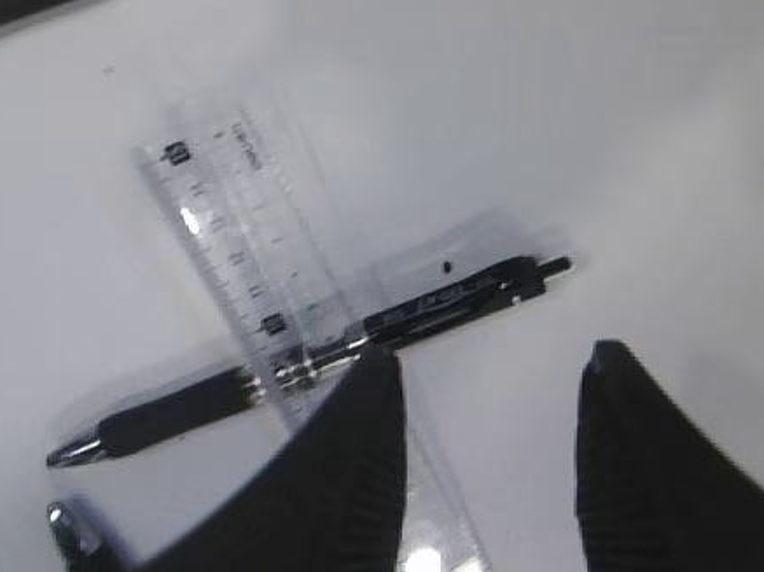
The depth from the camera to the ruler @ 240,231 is 21.5 cm.
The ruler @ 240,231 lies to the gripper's left.
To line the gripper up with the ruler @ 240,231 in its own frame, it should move 6.0 cm left and 2.5 cm down.
